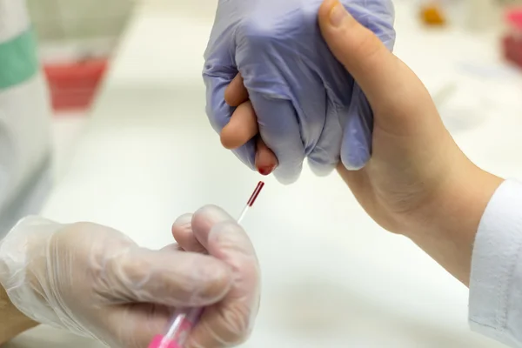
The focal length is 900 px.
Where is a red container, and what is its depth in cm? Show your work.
Position in the image: (74, 83)
Opposite edges: (51, 96), (107, 65)
Span in pixels = sqrt((107 - 51)**2 + (96 - 65)**2) = 64 px
Actual span ~ 7.0 cm
Depth = focal length * actual span / span in pixels = 900 * 7.0 / 64 = 98.4 cm
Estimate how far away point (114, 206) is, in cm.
66.9
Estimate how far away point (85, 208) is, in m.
0.665
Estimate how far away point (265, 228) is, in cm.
65.8
